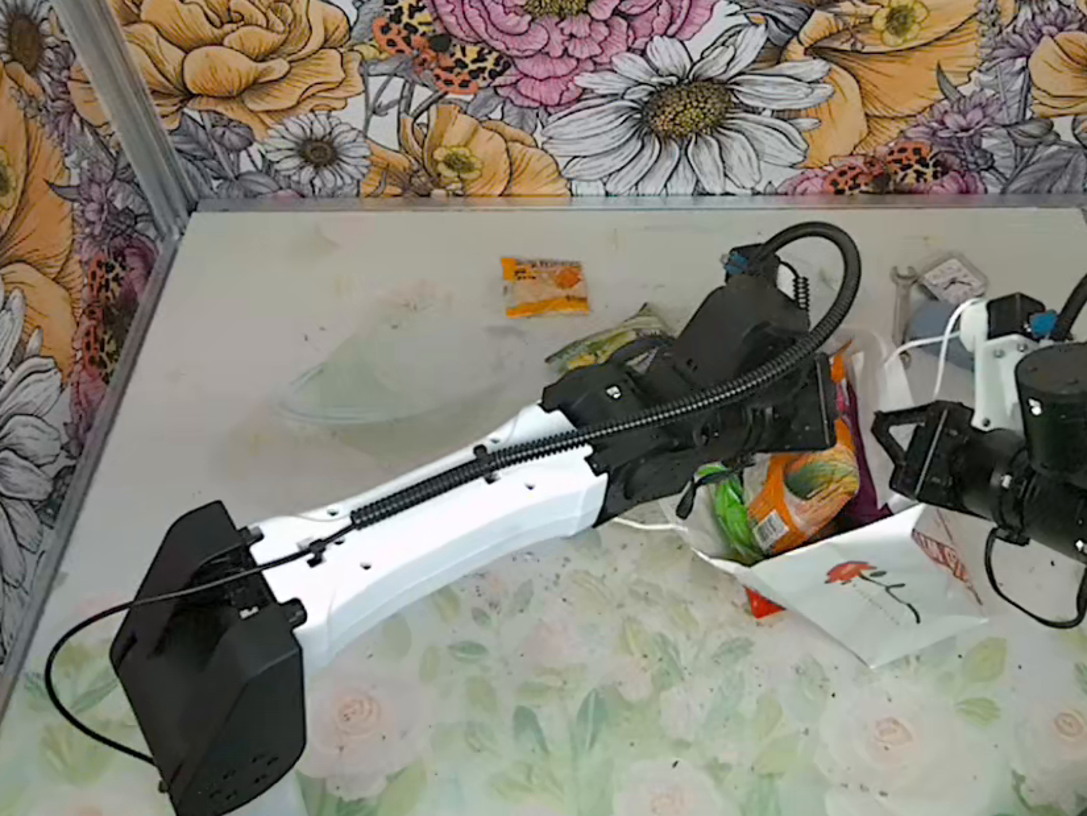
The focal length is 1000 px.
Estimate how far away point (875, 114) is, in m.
1.176
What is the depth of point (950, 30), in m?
1.086
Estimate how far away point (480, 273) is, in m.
1.137
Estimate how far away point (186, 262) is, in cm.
116.3
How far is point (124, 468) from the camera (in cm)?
99.2
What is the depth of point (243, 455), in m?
1.008
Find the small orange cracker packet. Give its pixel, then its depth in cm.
(532, 285), 112.2 cm
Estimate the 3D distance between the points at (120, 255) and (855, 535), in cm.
88.2
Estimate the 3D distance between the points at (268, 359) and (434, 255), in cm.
22.5
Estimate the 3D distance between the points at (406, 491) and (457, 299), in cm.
64.0
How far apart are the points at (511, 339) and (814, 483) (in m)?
0.466
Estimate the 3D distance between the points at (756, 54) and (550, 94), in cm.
23.7
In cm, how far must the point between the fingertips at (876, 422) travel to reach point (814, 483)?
6.7
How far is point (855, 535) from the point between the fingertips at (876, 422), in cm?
10.0
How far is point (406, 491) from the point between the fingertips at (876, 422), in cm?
38.0
